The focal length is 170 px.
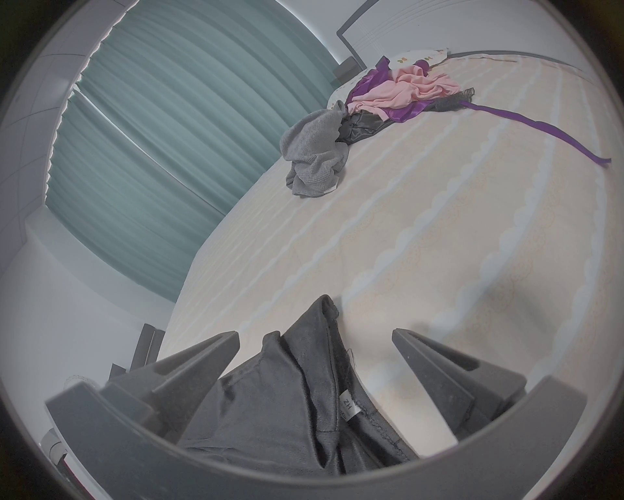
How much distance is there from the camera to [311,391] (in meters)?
0.109

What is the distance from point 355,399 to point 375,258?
0.123 meters

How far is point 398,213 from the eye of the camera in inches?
6.69

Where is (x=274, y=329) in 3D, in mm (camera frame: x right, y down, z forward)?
(-47, 99, 198)

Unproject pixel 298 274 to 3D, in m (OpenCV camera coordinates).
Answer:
(-0.018, 0.033, 0.227)

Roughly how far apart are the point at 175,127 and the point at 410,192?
171.6cm

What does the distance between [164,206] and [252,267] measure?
168.3 cm

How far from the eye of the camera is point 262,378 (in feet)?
0.485

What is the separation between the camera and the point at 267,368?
15.0cm

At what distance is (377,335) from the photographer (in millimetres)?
120

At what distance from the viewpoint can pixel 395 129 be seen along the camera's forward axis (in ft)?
0.904

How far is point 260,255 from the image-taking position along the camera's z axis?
342 mm

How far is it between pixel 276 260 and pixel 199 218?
1626 millimetres

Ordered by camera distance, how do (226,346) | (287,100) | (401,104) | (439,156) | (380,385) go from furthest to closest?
(287,100) > (401,104) > (439,156) > (380,385) > (226,346)

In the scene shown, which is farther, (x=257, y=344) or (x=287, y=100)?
(x=287, y=100)

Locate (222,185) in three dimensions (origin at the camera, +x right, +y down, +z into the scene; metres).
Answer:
(-0.808, -0.589, 1.358)

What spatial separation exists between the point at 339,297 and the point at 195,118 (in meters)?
1.656

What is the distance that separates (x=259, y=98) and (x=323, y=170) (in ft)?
4.495

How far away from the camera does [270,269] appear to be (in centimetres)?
28.4

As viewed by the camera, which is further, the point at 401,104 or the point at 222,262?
the point at 222,262

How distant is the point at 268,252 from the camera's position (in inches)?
12.65

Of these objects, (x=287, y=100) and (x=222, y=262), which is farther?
(x=287, y=100)

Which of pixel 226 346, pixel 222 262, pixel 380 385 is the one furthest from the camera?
pixel 222 262
